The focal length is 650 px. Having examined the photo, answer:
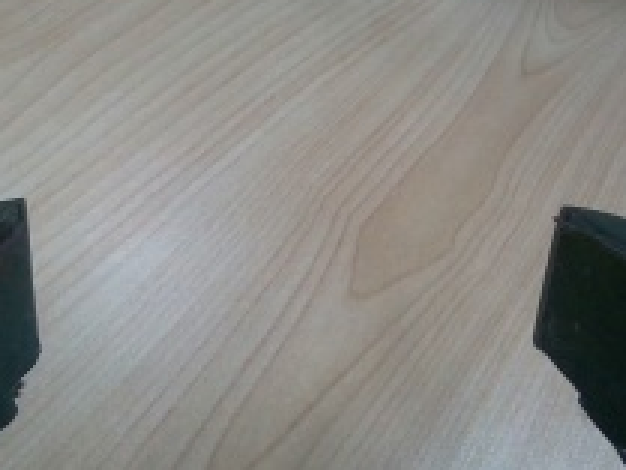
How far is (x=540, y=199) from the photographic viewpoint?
20.1cm

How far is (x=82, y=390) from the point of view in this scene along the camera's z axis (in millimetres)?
132

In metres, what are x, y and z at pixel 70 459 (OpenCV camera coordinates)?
(-0.047, 0.044, 0.123)

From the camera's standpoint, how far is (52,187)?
0.548 ft

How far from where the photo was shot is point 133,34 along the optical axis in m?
0.220

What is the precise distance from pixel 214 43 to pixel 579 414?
0.159 m

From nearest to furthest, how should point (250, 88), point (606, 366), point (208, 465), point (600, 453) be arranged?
point (606, 366)
point (208, 465)
point (600, 453)
point (250, 88)

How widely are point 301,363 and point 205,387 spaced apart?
0.074ft

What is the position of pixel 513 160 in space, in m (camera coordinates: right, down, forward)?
(0.061, -0.023, 0.212)

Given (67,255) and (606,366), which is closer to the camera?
(606,366)

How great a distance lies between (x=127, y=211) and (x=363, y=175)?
0.070 meters

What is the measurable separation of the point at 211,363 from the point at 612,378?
8.2 centimetres

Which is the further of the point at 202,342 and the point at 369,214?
the point at 369,214

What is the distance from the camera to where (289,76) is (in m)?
0.219

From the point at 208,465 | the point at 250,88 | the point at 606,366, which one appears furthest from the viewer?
the point at 250,88

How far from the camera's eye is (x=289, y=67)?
223 millimetres

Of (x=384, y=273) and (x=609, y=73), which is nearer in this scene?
(x=384, y=273)

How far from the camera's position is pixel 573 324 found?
0.312ft

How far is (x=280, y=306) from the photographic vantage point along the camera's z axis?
0.515 feet

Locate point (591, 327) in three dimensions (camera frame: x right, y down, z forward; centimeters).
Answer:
(3.6, 1.2, 9.2)

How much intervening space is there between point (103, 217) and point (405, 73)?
4.82 inches

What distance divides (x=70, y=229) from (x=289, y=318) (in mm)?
60

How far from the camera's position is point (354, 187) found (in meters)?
0.190
